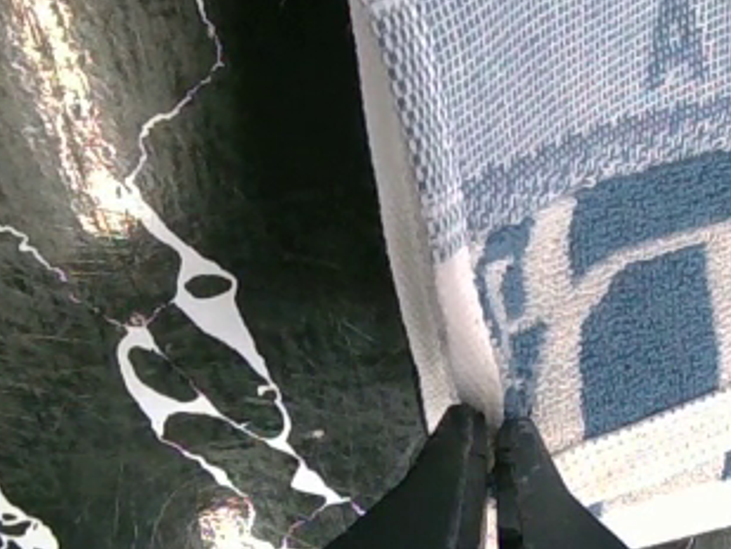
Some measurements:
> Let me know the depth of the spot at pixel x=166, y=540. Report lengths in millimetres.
188 mm, roughly.
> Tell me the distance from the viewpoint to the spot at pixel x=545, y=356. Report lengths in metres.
It's about 0.155 m away.
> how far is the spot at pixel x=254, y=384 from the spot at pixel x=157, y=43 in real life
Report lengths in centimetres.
That's roughly 6.2 cm.
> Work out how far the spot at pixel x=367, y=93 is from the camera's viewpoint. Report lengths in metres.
0.139 m or so.
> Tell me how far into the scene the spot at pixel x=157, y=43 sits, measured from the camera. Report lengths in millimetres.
It's roughly 142 mm from the lens.
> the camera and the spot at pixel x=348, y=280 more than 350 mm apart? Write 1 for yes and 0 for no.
0
